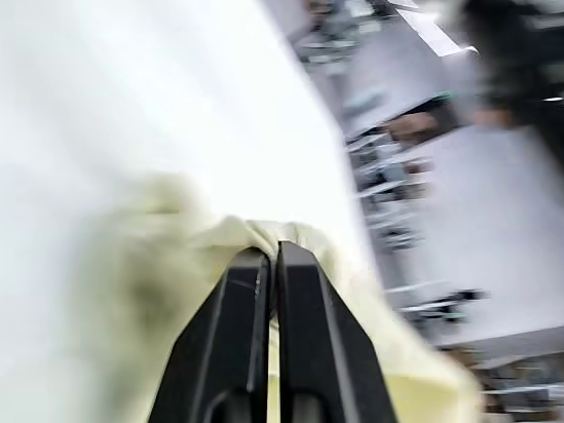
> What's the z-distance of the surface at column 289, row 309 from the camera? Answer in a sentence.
The z-distance from the camera to the surface at column 289, row 309 is 6.3 centimeters.
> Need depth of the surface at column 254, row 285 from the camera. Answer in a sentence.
Relative to the camera, the surface at column 254, row 285 sits at a depth of 6.9 centimeters.
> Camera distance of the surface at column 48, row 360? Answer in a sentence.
The depth of the surface at column 48, row 360 is 11.7 centimeters.
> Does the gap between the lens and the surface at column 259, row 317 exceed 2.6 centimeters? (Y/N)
Y
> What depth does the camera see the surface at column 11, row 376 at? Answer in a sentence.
The camera's distance to the surface at column 11, row 376 comes out to 10.6 centimeters.
